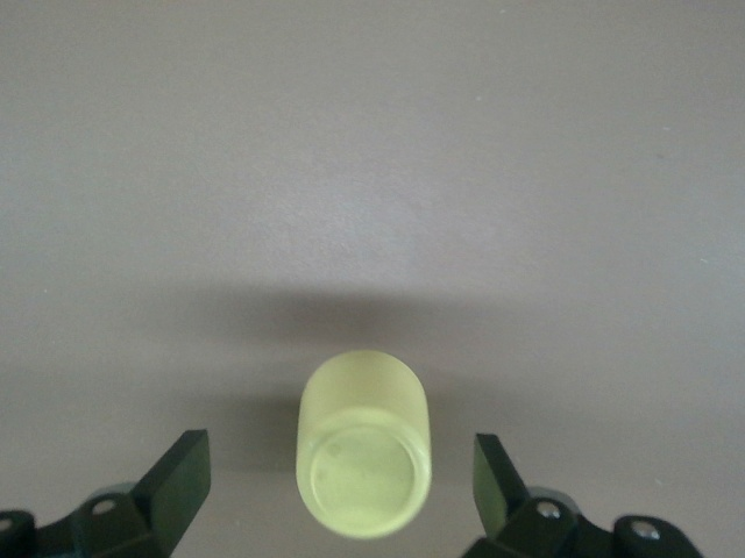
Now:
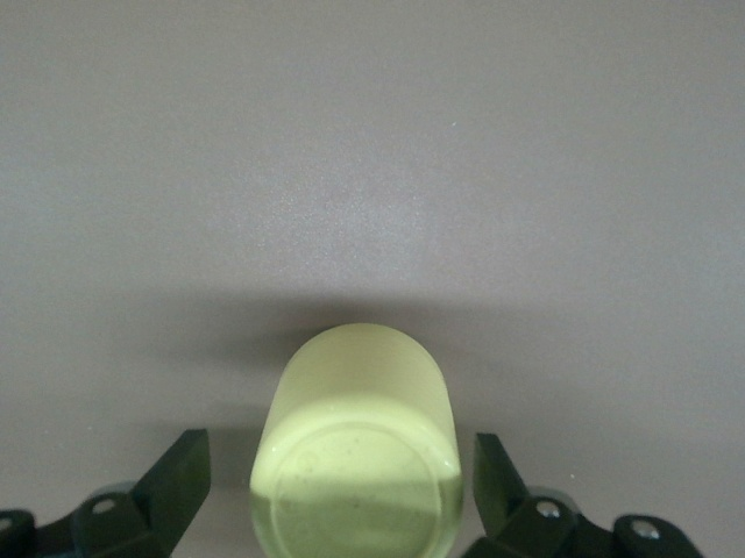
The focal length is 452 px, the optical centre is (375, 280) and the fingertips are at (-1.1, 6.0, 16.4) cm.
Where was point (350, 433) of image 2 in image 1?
[360, 434]
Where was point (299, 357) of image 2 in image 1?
[321, 375]
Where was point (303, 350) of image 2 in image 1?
[323, 370]
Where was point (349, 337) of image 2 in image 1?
[357, 363]
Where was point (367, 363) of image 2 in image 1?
[369, 385]
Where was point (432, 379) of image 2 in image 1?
[416, 396]
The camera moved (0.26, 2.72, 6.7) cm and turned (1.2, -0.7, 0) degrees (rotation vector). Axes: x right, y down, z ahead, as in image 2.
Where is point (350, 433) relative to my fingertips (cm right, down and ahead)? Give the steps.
Match in image 1: (360, 434)
Lens distortion: small, but there's too little parallax to triangulate reliably
Estimated depth ~ 11.3 cm
Right of the camera = (x - centre x) * depth / focal length = (350 - 375) * 11.3 / 452 = -0.6 cm
Down from the camera = (y - centre y) * depth / focal length = (433 - 280) * 11.3 / 452 = 3.8 cm
Offset = (right, down, depth) - fingertips = (-0.6, 3.8, 11.3) - (-1.1, 6.0, 16.4) = (0.5, -2.2, -5.1) cm
Between the fingers? no
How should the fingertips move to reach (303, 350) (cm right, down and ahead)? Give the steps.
Match in image 1: (323, 370)
Lens distortion: small
Corrected for the turn = (323, 370) rotated by (-1.2, 0.7, 0) degrees = (328, 380)
Parallax in y = 380 - 350 = 30 px
Pixels from centre = 380 - 280 = 100 px
Depth = (focal length * move down - pixels from centre * move ahead) / parallax = (452 * 2.72 - 100 * 6.7) / 30 = (1229.44 - 670) / 30 = 559.44 / 30 = 18.6 cm
Right of the camera = (x - centre x) * depth / focal length = (303 - 375) * 18.6 / 452 = -3.0 cm
Down from the camera = (y - centre y) * depth / focal length = (350 - 280) * 18.6 / 452 = 2.9 cm
Offset = (right, down, depth) - fingertips = (-3.0, 2.9, 18.6) - (-1.1, 6.0, 16.4) = (-1.9, -3.1, 2.2) cm
Between the fingers? no
